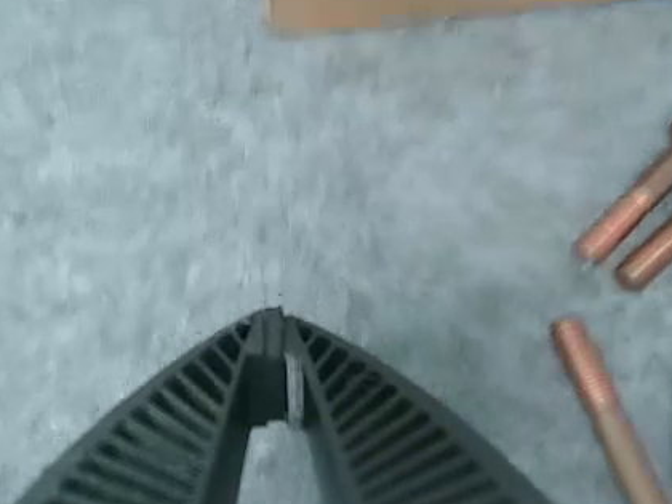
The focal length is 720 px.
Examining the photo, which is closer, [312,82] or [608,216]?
[608,216]

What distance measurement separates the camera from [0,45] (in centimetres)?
25.8

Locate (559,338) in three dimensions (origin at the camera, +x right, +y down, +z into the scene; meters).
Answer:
(0.064, 0.025, 0.212)

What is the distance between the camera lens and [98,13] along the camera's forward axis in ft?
0.88

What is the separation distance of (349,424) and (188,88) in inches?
7.12

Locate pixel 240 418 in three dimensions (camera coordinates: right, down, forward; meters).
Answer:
(-0.015, 0.025, 0.112)

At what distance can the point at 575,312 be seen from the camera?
0.725 ft

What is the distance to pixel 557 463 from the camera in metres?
0.20

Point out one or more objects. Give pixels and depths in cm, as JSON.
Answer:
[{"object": "single bolt", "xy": [616, 450], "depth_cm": 19.3}]

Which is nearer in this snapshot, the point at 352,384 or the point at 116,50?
the point at 352,384

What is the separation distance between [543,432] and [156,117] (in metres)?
0.16

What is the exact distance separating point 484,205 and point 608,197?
43mm

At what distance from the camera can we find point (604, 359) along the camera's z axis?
0.703 feet

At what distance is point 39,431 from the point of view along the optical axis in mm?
194

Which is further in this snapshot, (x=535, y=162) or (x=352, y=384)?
(x=535, y=162)

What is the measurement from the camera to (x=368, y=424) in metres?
0.10

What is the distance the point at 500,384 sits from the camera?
20.8 cm

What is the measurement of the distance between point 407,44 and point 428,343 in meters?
0.12
